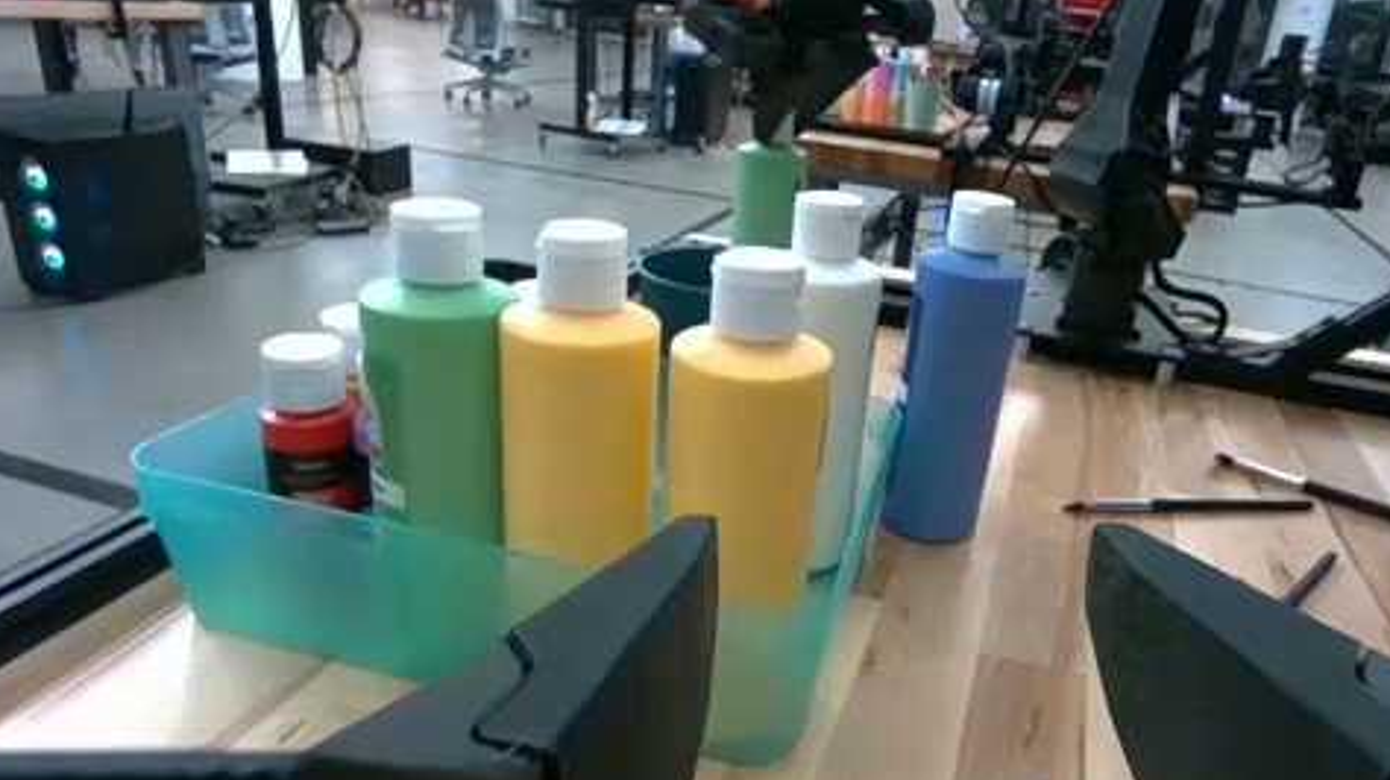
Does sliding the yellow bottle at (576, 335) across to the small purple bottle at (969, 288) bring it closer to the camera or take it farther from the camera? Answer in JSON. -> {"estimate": "farther"}
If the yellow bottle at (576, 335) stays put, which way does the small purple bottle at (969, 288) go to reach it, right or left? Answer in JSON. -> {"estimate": "left"}
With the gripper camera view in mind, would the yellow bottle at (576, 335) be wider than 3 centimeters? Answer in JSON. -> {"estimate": true}
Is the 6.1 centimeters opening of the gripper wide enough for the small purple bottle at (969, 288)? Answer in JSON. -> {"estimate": true}
